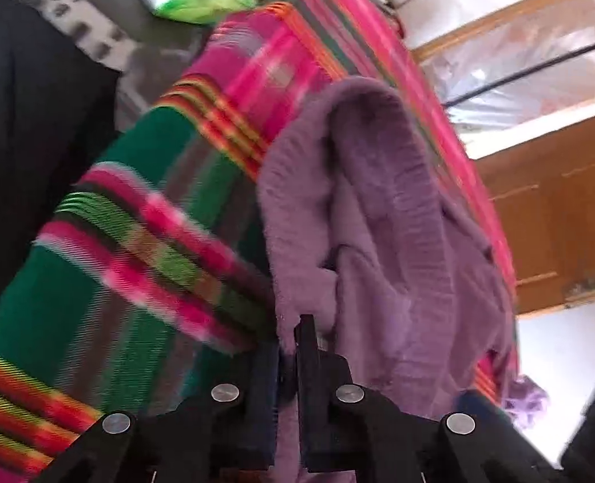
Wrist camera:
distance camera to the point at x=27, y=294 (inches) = 3.1
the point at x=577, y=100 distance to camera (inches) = 52.2
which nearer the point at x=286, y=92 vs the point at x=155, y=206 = point at x=155, y=206
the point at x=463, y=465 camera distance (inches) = 2.0
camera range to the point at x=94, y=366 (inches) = 3.5
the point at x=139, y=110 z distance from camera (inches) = 10.0
